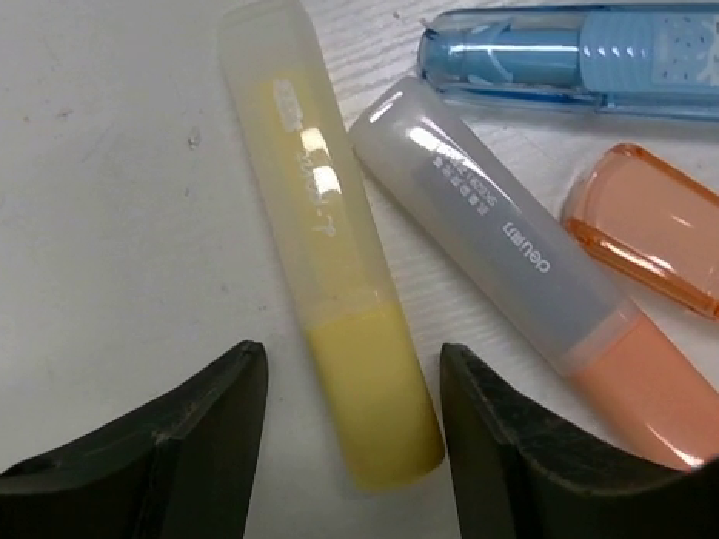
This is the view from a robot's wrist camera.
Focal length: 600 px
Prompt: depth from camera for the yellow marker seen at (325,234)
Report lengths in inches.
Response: 5.6 inches from the camera.

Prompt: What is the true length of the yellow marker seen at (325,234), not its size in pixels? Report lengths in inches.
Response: I make the yellow marker seen at (325,234) about 4.9 inches.

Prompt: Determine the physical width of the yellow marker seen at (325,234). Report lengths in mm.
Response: Approximately 24 millimeters.

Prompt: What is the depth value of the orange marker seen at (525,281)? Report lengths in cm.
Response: Maybe 13.7 centimeters.

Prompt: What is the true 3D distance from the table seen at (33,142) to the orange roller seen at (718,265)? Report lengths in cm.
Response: The distance is about 17.1 centimeters.

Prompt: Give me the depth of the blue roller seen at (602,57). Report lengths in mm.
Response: Depth: 137 millimeters.

